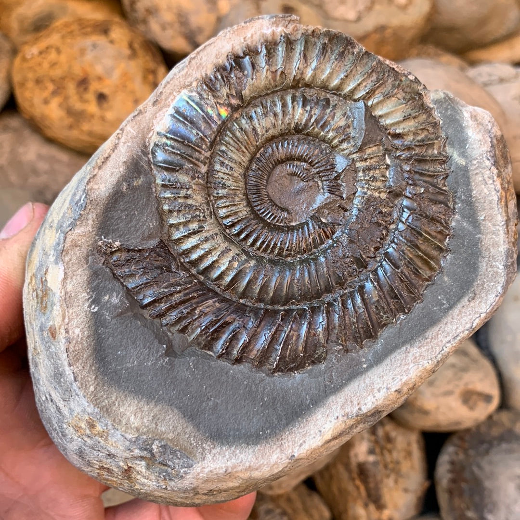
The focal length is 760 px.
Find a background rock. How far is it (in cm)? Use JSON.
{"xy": [84, 79], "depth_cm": 25.0}
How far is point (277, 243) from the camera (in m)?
0.183
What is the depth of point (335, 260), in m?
0.185
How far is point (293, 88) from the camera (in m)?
0.181
